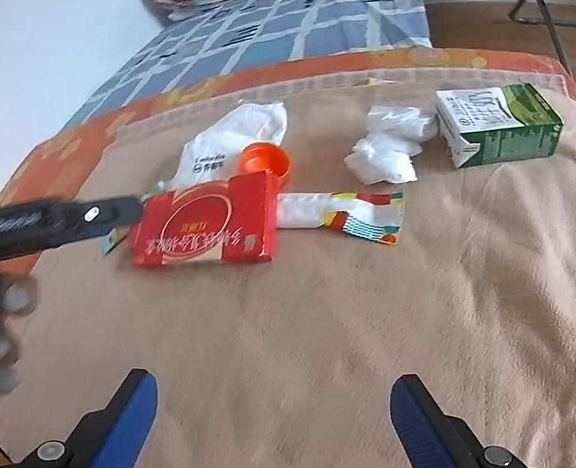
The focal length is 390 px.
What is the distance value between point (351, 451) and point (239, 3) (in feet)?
4.543

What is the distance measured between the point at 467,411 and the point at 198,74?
0.796m

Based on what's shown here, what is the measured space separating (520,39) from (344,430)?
1.430 meters

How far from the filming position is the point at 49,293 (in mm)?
393

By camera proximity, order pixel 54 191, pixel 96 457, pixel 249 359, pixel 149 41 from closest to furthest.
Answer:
pixel 96 457 < pixel 249 359 < pixel 54 191 < pixel 149 41

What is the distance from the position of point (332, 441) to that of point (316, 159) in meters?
0.259

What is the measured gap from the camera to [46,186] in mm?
653

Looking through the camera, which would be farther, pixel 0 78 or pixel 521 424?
pixel 0 78

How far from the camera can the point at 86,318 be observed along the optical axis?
34.3 cm

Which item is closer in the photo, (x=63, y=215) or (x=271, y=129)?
(x=63, y=215)

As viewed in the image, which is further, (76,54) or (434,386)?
(76,54)

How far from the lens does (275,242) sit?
324mm

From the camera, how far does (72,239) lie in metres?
0.187

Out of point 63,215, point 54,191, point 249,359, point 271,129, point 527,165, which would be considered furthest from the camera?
point 54,191

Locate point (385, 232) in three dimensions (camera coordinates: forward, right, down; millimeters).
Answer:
(293, 75, -2)

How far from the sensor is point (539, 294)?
21.9 cm

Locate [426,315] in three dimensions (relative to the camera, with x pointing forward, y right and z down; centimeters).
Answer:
(24.3, 9.3, 5.3)

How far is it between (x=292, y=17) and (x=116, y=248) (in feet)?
2.424

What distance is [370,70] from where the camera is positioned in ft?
1.667

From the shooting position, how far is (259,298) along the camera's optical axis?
11.53 inches

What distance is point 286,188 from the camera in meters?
0.363

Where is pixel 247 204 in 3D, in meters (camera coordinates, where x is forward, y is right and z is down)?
(0.317, -0.033, -0.024)

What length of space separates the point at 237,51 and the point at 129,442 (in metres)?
0.856
